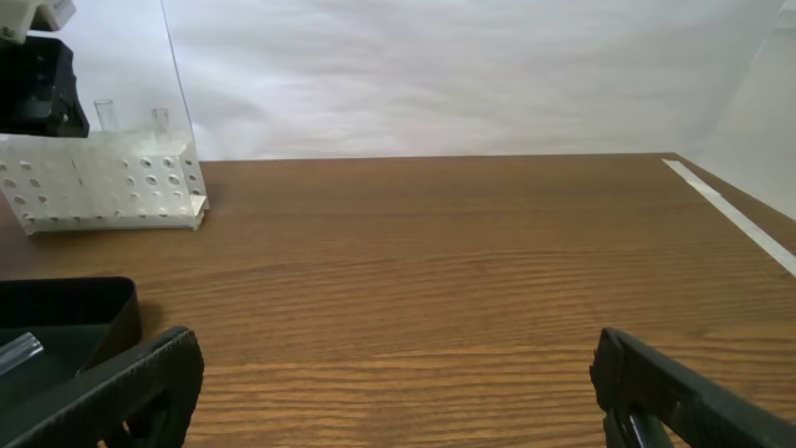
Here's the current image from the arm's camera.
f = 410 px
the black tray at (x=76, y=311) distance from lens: 31.7 cm
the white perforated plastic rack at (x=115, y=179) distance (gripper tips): 43.8 cm
